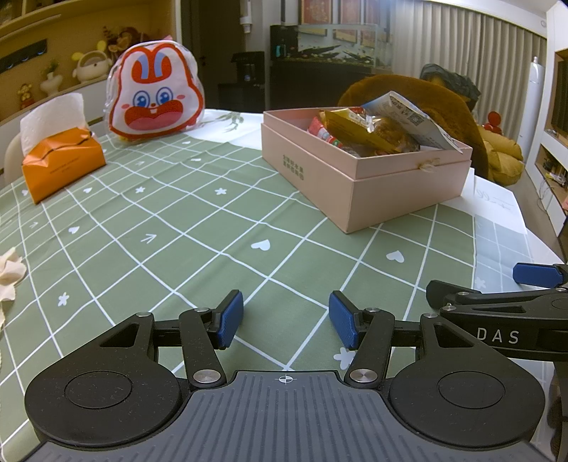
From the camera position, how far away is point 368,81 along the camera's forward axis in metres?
0.684

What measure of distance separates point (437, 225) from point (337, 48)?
85.26 inches

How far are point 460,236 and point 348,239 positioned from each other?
0.122 meters

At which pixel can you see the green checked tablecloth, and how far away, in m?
(185, 227), 0.237 m

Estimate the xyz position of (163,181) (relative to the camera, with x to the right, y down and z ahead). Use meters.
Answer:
(-0.157, -0.069, 0.315)

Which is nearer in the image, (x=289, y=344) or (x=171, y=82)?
(x=289, y=344)

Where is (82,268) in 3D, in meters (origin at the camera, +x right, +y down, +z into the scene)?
(-0.184, 0.030, 0.189)

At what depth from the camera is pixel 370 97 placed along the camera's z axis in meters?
0.687

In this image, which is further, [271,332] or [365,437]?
[271,332]

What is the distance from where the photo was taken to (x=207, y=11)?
193.6 cm

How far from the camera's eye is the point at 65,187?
323mm

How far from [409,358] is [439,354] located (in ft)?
0.275

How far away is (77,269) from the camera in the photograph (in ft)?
0.611

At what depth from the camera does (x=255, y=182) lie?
304 mm

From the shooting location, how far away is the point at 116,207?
10.58 inches

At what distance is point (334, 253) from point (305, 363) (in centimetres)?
9.6

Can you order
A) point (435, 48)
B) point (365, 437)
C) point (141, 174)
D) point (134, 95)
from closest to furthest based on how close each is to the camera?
point (365, 437)
point (141, 174)
point (134, 95)
point (435, 48)

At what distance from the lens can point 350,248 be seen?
21.2 centimetres
